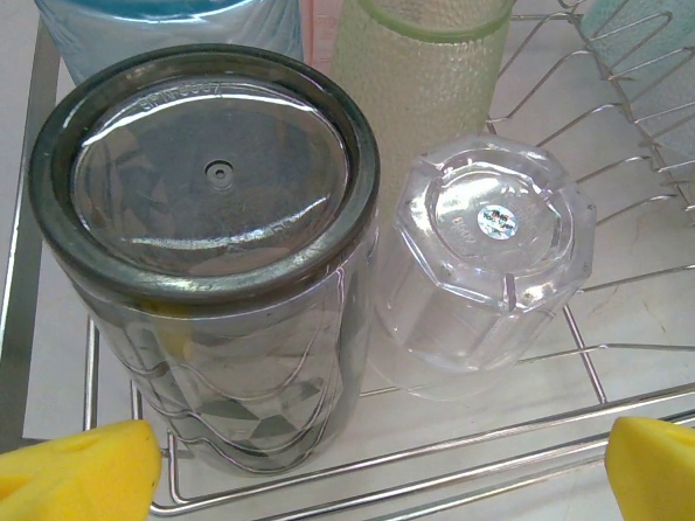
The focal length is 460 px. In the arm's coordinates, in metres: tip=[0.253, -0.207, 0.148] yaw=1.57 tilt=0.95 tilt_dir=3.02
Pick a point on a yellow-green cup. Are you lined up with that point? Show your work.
Yellow-green cup: pixel (421, 62)
Spot straight below the gripper: (335, 484)
Error right in the image ≈ 0.017 m
Error up in the image ≈ 0.126 m
Image right, in the arm's axes = (cos(yaw), sin(yaw)) = (cos(1.57), sin(1.57)) = (0.001, 1.000)
Image up, in the arm's axes = (-sin(yaw), cos(yaw)) = (-1.000, 0.001)
Move = error right × image right + error up × image up = 0.017 × (0.001, 1.000) + 0.126 × (-1.000, 0.001) = (-0.126, 0.017) m
New position = tip + move = (0.253, -0.207) + (-0.126, 0.017) = (0.127, -0.190) m
Distance to move = √((-0.126)² + 0.017²) = 0.127 m
Lined up (within 0.02 m)? 0.127 ≥ 0.02, so no
